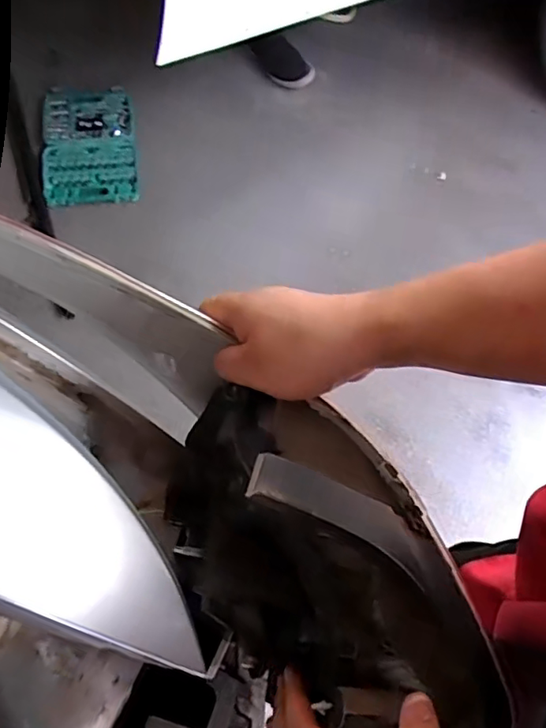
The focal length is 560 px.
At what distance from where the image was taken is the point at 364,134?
1871 millimetres

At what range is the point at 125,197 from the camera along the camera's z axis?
157.9cm

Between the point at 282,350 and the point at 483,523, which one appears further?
the point at 483,523

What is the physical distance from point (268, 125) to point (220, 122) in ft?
0.528

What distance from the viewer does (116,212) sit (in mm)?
1529

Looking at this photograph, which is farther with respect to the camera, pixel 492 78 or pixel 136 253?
pixel 492 78

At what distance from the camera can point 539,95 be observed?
183.4 centimetres

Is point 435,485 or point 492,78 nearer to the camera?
point 435,485

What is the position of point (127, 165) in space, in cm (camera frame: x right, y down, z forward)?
(-41.7, -56.8, 161.2)

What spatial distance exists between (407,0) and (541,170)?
0.640 metres

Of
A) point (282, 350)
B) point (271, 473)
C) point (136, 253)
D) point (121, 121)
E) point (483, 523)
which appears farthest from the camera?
point (121, 121)

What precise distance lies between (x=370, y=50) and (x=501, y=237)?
733mm

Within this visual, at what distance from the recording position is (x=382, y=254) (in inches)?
62.23

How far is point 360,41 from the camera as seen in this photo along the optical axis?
179.0 centimetres

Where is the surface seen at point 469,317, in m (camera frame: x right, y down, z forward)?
(0.110, -0.026, 0.317)

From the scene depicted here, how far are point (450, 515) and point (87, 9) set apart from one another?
62.38 inches

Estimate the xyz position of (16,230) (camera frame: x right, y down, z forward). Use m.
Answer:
(-0.152, -0.079, 0.334)

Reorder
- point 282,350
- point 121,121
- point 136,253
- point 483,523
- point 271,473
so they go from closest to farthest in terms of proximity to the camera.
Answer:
point 271,473, point 282,350, point 483,523, point 136,253, point 121,121

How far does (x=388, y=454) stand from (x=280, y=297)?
106.2cm

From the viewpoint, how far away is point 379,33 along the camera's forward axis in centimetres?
177.6

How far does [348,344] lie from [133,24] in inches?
61.95

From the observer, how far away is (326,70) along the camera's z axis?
1.799m

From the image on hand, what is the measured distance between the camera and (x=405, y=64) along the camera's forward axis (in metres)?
1.804
